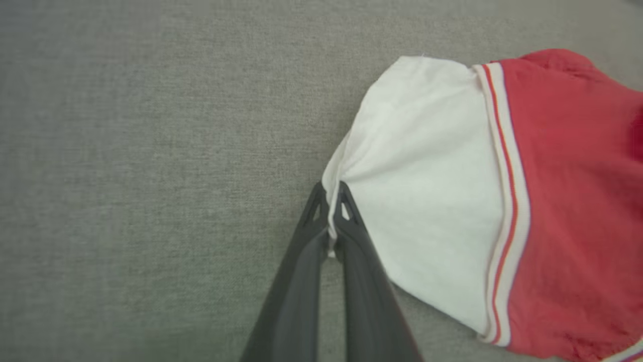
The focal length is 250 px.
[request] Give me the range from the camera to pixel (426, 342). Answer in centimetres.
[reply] 12.2
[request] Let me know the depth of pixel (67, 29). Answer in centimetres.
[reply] 13.2
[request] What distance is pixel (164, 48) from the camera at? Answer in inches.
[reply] 5.4
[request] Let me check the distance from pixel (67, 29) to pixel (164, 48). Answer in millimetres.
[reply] 57
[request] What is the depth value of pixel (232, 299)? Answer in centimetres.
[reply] 11.0
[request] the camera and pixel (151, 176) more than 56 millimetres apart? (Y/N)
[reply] Y
